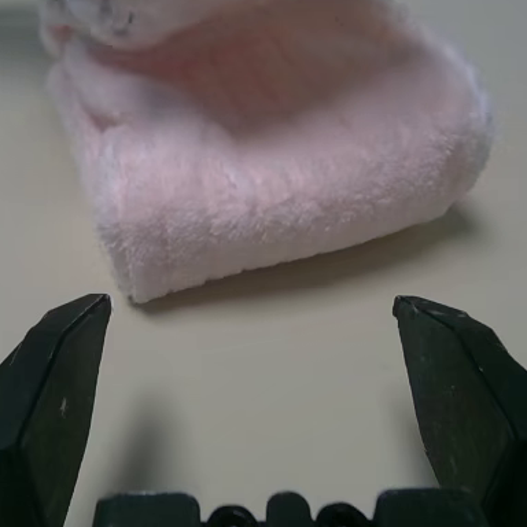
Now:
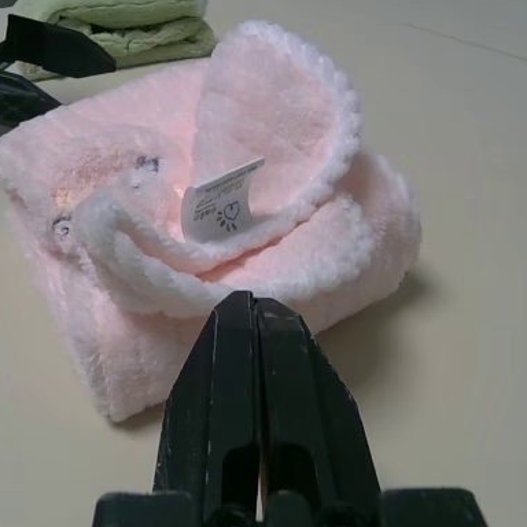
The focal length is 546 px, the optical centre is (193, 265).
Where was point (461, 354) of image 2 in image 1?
[494, 297]
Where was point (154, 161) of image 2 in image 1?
moved
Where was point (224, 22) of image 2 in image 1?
out of view
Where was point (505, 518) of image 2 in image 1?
hidden
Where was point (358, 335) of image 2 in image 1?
[393, 261]
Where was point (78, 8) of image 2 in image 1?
out of view
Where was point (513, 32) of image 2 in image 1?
out of view
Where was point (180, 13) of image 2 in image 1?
out of view
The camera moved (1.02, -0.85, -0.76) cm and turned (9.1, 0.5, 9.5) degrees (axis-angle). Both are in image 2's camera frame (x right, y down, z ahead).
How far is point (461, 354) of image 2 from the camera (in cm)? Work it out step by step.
Same point in image 1: (494, 297)
Lens distortion: small
Without the rotation = (494, 297) rotated by (-9.1, -0.5, -9.5) degrees = (501, 334)
Parallax in x = 501 - 461 = 40 px
Pixels from centre = 501 - 193 = 308 px
Depth = (focal length · move right - pixels from centre · move ahead) / parallax = (546 · 1.02 - 308 · (-0.76)) / 40 = (556.92 - (-234.08)) / 40 = 791 / 40 = 19.8 cm
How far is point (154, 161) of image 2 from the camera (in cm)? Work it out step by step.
Same point in image 1: it moved, so can't triangulate
Depth ≈ 22.0 cm
